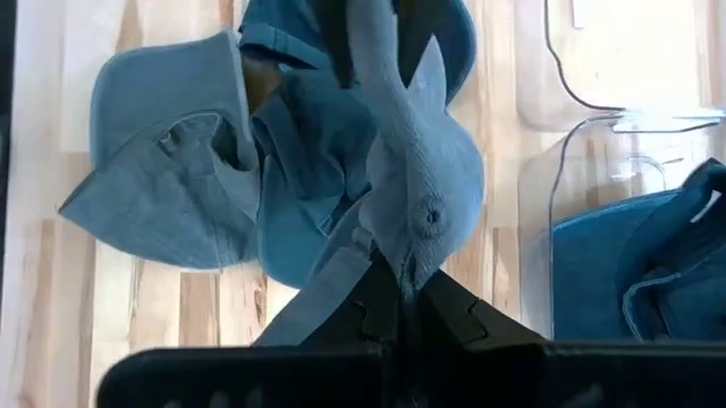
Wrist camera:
Is pixel (623, 130) more in the foreground than the hat at pixel (647, 266)?
No
What distance separates pixel (398, 164) from the camera? Report lengths in m. Just the number.
0.100
Depth reading at pixel (75, 196)? Report lengths in m. Just the number.
0.312
Pixel (72, 332) is how far from the camera? Report lengths in m. Just the number.
0.369
Less than 0.7 m from the camera: is that where pixel (701, 138) is?
Yes
For the log: distance between pixel (623, 130) and pixel (398, 164)? Report lengths in m. Just the number.
0.367
